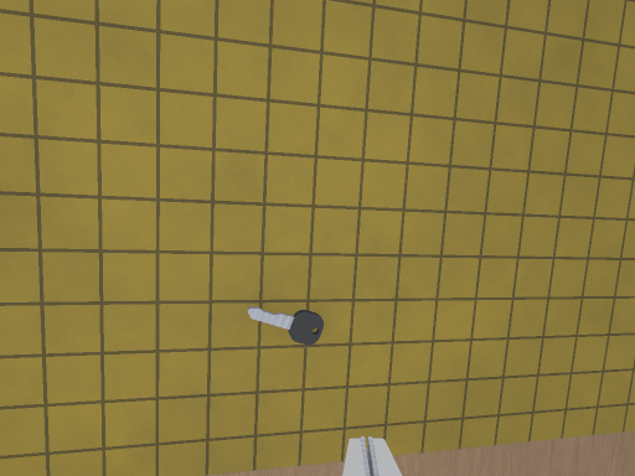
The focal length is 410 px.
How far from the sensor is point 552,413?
28.3 cm

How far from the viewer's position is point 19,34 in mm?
184

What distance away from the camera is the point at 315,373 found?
239mm

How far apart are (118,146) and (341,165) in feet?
0.370

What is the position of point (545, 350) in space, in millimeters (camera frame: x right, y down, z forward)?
(152, 75, 273)

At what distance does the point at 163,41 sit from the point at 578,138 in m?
0.246

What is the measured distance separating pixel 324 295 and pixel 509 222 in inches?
4.86

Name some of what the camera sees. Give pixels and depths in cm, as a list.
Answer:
- key (294, 324): 22.8 cm

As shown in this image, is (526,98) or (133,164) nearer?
(133,164)

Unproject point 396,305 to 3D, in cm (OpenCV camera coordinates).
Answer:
(4.7, 4.0, 24.4)

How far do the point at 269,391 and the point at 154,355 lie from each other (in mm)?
67

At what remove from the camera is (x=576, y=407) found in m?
0.287

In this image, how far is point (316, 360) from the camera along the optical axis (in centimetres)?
23.8

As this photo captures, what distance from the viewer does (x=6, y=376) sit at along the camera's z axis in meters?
0.203

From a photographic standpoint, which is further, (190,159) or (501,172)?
(501,172)

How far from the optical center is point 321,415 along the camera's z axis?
244 millimetres

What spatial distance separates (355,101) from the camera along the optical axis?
22.1 centimetres

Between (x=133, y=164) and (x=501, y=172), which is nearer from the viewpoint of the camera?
(x=133, y=164)
